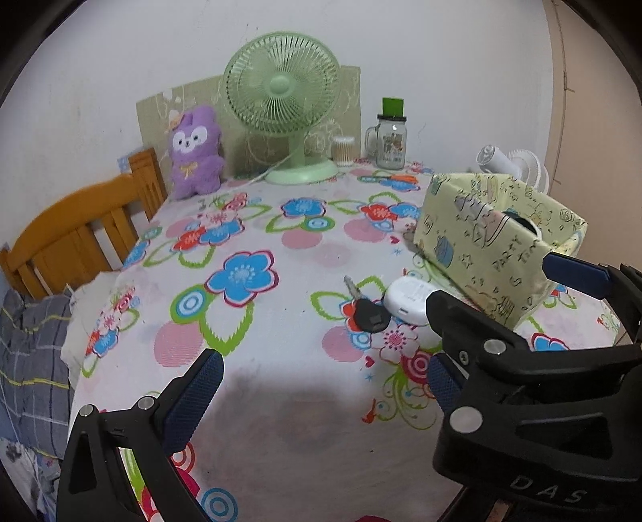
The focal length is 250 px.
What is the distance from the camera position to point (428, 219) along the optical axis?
0.813 feet

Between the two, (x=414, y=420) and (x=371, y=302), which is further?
(x=371, y=302)

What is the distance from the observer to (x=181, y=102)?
41.3 centimetres

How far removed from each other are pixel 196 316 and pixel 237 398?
0.339 feet

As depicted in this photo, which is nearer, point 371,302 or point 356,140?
point 371,302

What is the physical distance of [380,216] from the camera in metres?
0.362

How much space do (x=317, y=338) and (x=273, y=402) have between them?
0.214 ft

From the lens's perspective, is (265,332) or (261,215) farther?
(261,215)

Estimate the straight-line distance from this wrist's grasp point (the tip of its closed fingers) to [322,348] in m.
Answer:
0.067

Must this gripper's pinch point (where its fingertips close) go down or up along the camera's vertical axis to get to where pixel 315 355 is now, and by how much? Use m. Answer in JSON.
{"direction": "down", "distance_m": 0.024}

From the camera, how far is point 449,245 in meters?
0.229

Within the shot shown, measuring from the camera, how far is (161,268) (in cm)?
29.0

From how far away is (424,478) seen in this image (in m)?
0.110

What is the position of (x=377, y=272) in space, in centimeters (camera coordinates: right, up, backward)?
(5.8, 0.9, -26.3)

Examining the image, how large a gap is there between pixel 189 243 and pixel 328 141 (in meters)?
0.471

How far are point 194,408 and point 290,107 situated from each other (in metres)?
0.446

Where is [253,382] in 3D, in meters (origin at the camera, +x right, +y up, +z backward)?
(-0.054, -0.078, -0.172)

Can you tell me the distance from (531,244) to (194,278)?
343 mm

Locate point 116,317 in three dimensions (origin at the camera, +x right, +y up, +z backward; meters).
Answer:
(-0.253, -0.045, -0.221)

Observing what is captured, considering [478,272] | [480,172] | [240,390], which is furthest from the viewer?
[480,172]

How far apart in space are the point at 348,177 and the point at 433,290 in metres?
0.384

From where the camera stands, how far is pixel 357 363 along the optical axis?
0.183 metres

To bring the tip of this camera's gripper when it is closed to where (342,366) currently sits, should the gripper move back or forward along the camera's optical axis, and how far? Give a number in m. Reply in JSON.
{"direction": "forward", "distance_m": 0.050}

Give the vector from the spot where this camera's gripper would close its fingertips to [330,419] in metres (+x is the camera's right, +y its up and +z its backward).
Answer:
(0.005, -0.059, -0.019)

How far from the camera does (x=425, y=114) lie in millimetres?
595

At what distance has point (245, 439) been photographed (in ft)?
0.451

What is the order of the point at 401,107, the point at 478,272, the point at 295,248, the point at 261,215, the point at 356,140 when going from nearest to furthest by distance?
the point at 478,272
the point at 295,248
the point at 261,215
the point at 401,107
the point at 356,140
